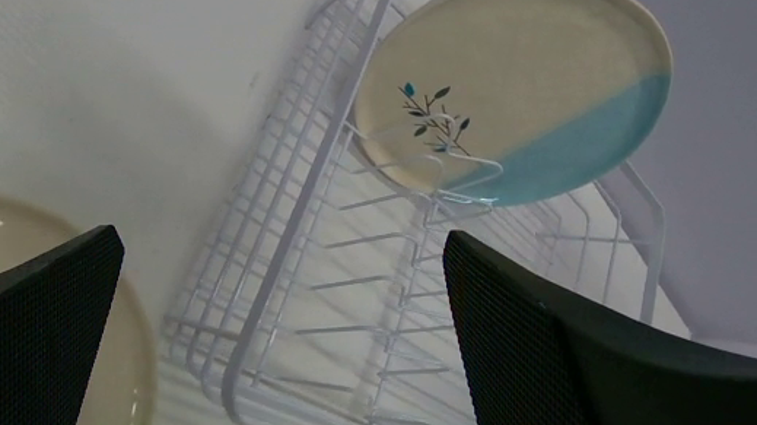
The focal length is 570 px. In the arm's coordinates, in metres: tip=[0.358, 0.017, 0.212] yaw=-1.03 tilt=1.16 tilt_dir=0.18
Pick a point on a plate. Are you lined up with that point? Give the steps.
Plate: at (538, 76)
Spot straight below the gripper: (55, 241)
Gap right in the picture ≈ 0.249 m
Gap up in the picture ≈ 0.110 m
Picture right, in the arm's axes = (cos(yaw), sin(yaw)) = (cos(-1.03), sin(-1.03)) = (0.515, -0.857)
Picture up, in the arm's axes = (-sin(yaw), cos(yaw)) = (0.857, 0.515)
Move = gap right · picture right + gap up · picture up = 0.249 · (0.515, -0.857) + 0.110 · (0.857, 0.515) = (0.223, -0.157) m
Target = tip + move = (0.358, 0.017) + (0.223, -0.157) = (0.581, -0.140) m
Distance to move = √(0.223² + (-0.157)²) = 0.273 m
Lined up (within 0.02 m)? 0.273 ≥ 0.02, so no
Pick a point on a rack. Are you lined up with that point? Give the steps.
Rack: at (311, 322)
Spot straight below the gripper: (55, 241)
Gap right in the picture ≈ 0.181 m
Gap up in the picture ≈ -0.053 m
Picture right, in the arm's axes = (cos(yaw), sin(yaw)) = (cos(-1.03), sin(-1.03)) = (0.515, -0.857)
Picture up, in the arm's axes = (-sin(yaw), cos(yaw)) = (0.857, 0.515)
Move = gap right · picture right + gap up · picture up = 0.181 · (0.515, -0.857) + (-0.053) · (0.857, 0.515) = (0.048, -0.182) m
Target = tip + move = (0.358, 0.017) + (0.048, -0.182) = (0.406, -0.165) m
Distance to move = √(0.048² + (-0.182)²) = 0.188 m
Lined up (within 0.02 m)? 0.188 ≥ 0.02, so no
